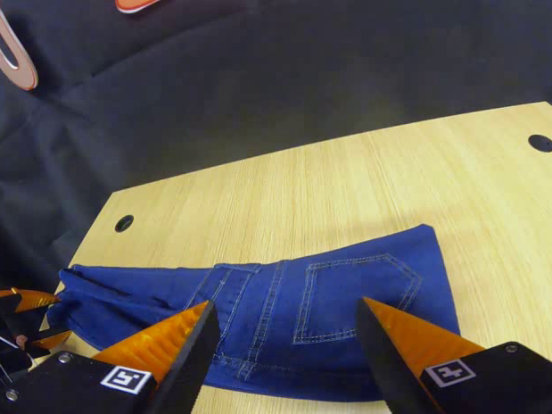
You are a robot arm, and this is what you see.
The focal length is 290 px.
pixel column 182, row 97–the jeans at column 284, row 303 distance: 41.6 cm
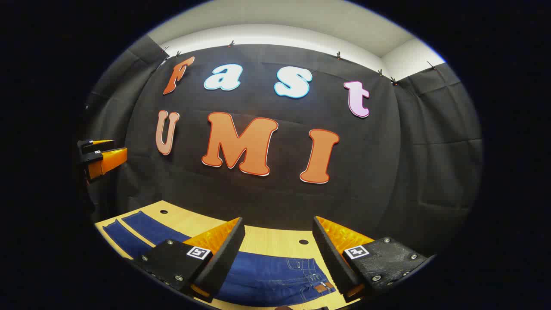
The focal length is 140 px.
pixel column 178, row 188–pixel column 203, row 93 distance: 58.7 cm
